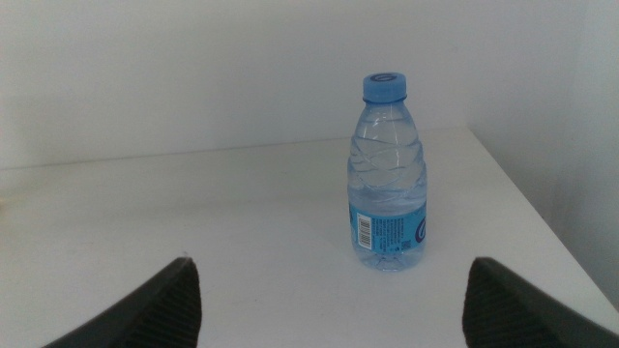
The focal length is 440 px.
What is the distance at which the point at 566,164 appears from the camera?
649 millimetres

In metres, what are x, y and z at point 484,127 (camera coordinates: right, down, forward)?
(0.256, -0.068, 0.644)

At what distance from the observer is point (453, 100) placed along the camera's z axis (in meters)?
0.625

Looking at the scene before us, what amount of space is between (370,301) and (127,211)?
0.309 m

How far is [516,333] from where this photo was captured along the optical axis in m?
0.091

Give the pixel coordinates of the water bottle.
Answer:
(388, 184)

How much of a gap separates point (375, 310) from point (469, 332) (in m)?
0.240

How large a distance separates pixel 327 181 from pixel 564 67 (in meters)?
0.365

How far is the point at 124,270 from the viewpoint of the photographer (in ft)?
1.350

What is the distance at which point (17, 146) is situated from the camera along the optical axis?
662 millimetres

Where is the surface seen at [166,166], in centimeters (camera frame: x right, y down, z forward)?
(-20.0, -1.0, 61.3)

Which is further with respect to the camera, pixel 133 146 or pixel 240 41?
pixel 133 146

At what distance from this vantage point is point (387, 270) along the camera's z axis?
379 millimetres

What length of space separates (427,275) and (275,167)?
0.272 m

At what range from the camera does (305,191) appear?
52.0 centimetres

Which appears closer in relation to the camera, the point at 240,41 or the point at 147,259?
the point at 147,259

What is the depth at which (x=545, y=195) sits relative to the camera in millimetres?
700

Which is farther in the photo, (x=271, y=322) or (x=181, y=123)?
(x=181, y=123)
